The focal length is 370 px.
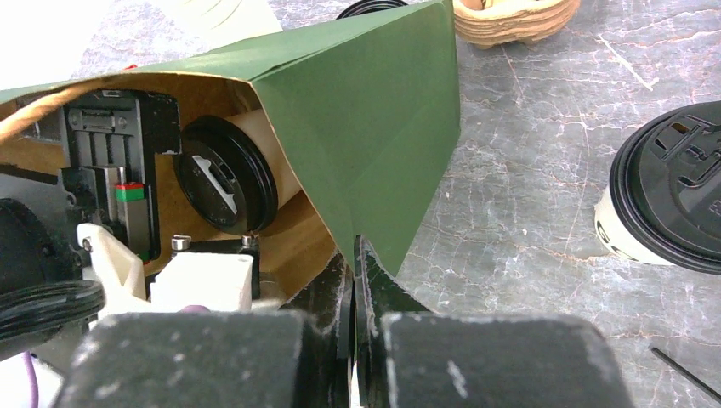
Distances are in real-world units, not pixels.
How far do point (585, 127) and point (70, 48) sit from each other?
2.499ft

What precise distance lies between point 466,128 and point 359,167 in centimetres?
23.0

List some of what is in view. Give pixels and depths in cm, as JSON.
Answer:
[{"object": "paper bag", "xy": [374, 127], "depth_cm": 16.2}]

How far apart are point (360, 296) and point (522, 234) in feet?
0.856

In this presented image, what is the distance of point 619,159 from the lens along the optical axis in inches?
8.02

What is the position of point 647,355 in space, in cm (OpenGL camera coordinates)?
(20.9, -10.9, -26.3)

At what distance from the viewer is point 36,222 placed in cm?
13.4

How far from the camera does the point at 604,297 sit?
0.919 ft

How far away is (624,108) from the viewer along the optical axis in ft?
1.006

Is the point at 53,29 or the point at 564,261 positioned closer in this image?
the point at 564,261

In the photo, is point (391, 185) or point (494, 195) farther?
point (494, 195)

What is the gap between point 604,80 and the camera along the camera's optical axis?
31.7 centimetres

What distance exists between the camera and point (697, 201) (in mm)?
178

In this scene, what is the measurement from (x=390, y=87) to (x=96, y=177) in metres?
0.126

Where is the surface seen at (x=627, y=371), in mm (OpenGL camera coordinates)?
(195, -121, -265)

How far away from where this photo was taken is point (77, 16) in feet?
2.039

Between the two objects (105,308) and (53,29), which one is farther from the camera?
(53,29)

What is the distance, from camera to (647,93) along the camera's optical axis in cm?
30.4
